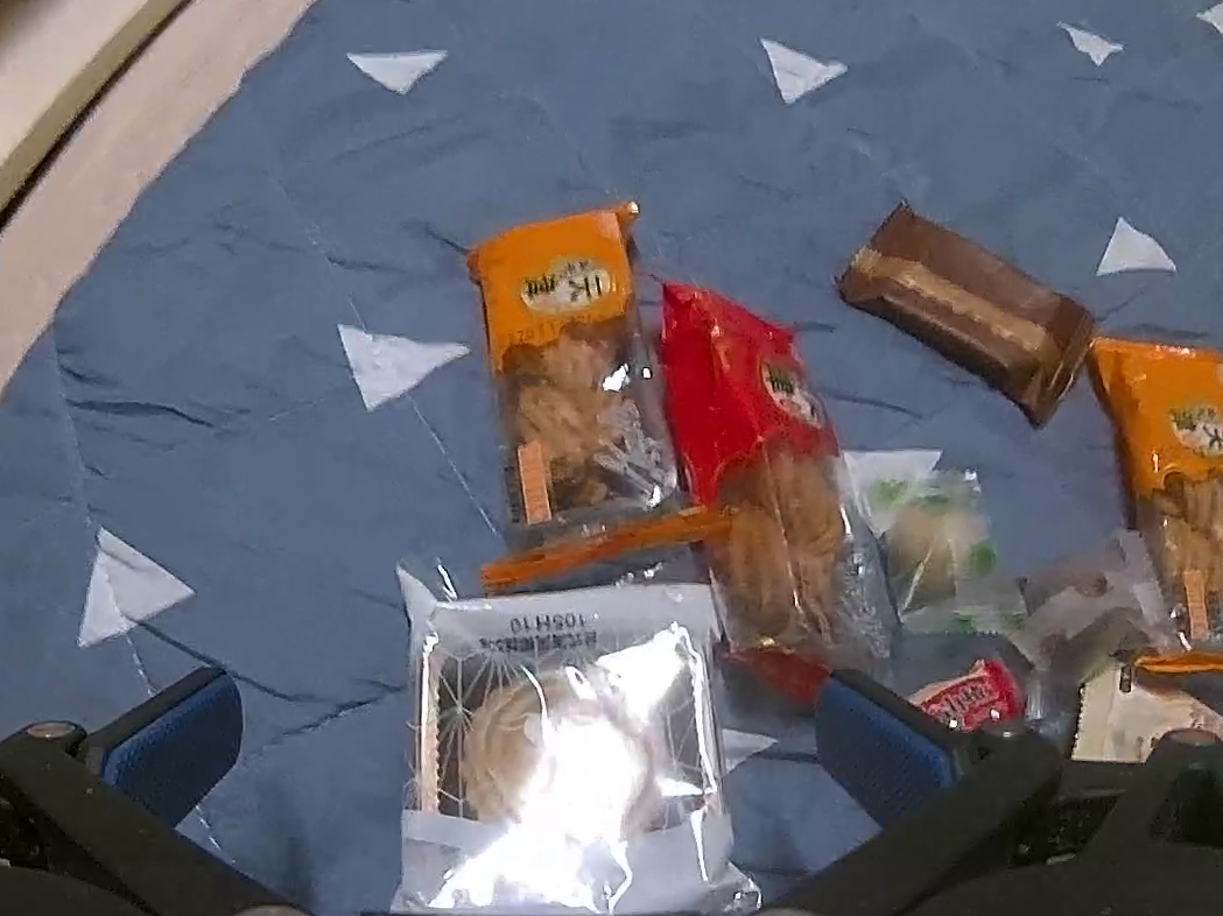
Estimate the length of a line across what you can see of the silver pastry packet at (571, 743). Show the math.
Physical span ≈ 7.3 cm
Edge pixels: (412, 741), (720, 745)
Span in the image = sqrt((720 - 412)^2 + (745 - 741)^2) = 308 px
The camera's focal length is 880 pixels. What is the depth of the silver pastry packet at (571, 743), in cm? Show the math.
Depth = focal length * physical span / span in the image = 880 * 7.3 / 308 = 20.9 cm
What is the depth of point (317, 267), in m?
0.31
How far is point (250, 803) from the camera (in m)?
0.21
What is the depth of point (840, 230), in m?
0.31
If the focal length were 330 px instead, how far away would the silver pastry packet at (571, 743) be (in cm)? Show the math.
Depth = focal length * physical span / span in the image = 330 * 7.3 / 308 = 7.8 cm
